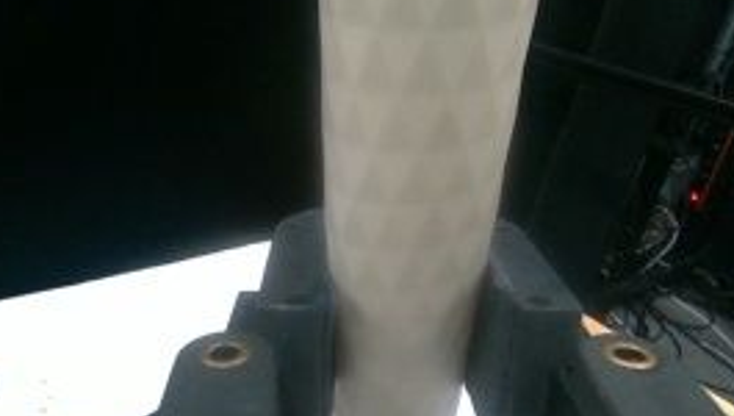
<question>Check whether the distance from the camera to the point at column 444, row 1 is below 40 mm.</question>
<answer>No</answer>
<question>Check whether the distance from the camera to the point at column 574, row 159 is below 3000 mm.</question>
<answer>Yes</answer>
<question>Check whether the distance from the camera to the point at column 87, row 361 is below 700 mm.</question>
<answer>Yes</answer>
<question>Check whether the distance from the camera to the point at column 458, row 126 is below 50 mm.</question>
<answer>No</answer>
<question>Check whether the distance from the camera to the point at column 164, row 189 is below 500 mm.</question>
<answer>No</answer>
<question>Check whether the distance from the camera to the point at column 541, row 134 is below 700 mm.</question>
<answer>No</answer>
